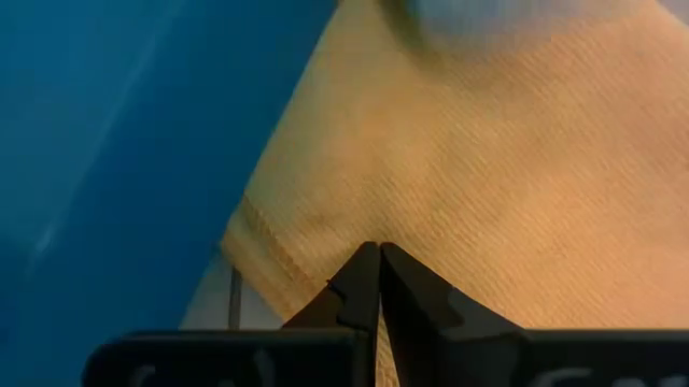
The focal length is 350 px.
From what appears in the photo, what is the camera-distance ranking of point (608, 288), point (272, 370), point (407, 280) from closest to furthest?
point (272, 370)
point (407, 280)
point (608, 288)

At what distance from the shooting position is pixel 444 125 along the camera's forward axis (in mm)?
106

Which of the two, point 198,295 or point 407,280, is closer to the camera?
point 407,280

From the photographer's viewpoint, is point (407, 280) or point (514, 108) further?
point (514, 108)

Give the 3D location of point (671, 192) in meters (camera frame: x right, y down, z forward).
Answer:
(0.095, -0.001, 0.101)

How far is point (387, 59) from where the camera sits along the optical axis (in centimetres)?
10.9

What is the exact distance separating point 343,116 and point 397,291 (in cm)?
5.6

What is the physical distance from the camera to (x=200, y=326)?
4.15 inches

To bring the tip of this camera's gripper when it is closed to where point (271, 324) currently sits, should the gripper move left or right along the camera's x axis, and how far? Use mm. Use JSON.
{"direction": "left", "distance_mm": 33}

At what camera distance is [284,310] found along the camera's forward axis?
10.2cm

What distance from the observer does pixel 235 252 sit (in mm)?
105

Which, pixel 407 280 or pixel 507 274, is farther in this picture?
pixel 507 274

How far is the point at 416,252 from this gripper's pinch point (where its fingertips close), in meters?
0.013

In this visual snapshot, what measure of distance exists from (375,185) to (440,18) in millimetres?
55

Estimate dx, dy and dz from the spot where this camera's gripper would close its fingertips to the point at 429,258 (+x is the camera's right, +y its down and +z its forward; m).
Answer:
(0.014, -0.001, -0.008)

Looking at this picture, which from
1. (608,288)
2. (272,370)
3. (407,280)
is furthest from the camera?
(608,288)

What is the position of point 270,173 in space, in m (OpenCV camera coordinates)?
(-0.023, -0.007, 0.107)

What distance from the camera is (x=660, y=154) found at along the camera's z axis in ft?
0.334

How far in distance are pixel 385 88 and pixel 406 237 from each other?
0.152 ft

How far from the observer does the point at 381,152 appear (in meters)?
0.105

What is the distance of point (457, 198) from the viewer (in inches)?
4.02

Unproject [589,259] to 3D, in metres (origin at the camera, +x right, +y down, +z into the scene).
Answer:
(0.071, 0.019, 0.102)

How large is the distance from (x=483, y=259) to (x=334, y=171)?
5.1 cm

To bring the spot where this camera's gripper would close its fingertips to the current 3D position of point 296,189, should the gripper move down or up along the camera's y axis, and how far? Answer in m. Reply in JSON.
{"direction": "up", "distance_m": 0.021}

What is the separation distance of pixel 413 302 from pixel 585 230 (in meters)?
0.067

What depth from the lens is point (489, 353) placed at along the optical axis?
4.1 centimetres

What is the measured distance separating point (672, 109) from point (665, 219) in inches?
1.29
